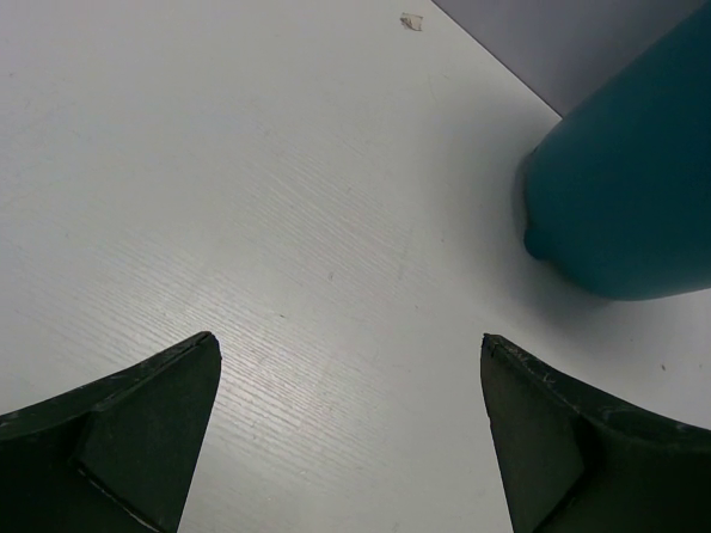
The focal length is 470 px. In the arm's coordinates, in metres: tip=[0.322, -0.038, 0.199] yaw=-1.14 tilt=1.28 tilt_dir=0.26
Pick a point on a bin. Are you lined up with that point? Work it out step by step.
Bin: at (649, 179)
Spot straight below the gripper: (219, 404)
Error right in the picture ≈ 0.262 m
Error up in the picture ≈ 0.163 m
Picture right, in the arm's axes = (cos(yaw), sin(yaw)) = (cos(-1.14), sin(-1.14)) = (0.418, -0.909)
Picture up, in the arm's axes = (-sin(yaw), cos(yaw)) = (0.909, 0.418)
Move = error right × picture right + error up × picture up = 0.262 × (0.418, -0.909) + 0.163 × (0.909, 0.418) = (0.258, -0.170) m
New position = tip + move = (0.322, -0.038) + (0.258, -0.170) = (0.580, -0.208) m
Length of the move = √(0.258² + (-0.170)²) = 0.309 m
Lined up (within 0.02 m)? 0.309 ≥ 0.02, so no
